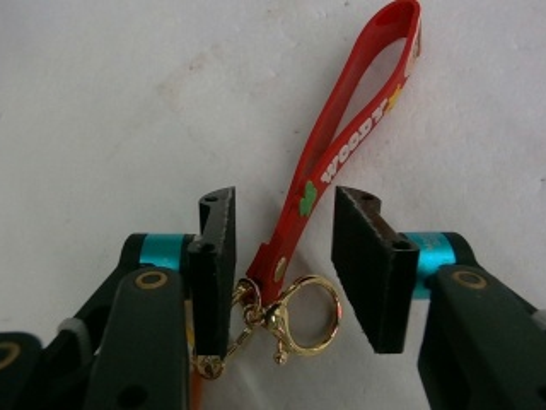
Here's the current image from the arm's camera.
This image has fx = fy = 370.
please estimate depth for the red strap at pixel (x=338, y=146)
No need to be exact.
105 mm

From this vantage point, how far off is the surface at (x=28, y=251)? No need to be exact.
132 mm

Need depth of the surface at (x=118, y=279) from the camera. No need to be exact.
74 mm

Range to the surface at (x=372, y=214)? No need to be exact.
83 mm

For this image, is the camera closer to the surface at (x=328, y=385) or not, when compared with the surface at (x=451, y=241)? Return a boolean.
false

